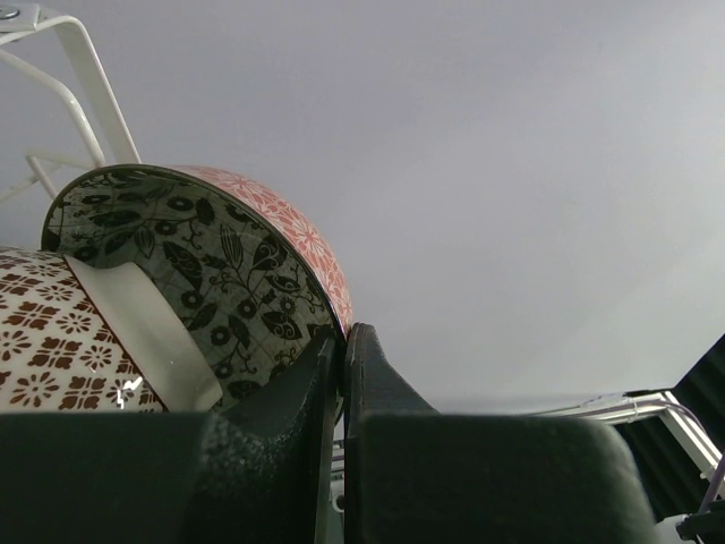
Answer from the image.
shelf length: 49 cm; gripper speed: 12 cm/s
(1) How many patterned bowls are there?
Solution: Two bowls
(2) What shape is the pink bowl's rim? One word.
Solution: Round
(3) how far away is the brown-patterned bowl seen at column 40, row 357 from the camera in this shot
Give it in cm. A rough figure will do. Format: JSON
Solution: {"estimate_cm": 10}
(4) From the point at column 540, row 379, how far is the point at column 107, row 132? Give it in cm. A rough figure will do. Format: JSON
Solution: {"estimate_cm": 70}
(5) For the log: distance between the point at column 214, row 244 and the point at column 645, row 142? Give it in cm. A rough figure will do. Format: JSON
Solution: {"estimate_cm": 45}
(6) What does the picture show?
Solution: Dark gripper fingers are in front of two patterned bowls tipped on their sides, near a white rack and a pale, plain surface.
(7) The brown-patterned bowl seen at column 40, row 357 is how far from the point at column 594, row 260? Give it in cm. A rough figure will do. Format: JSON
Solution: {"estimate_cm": 57}
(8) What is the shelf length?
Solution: 49 cm
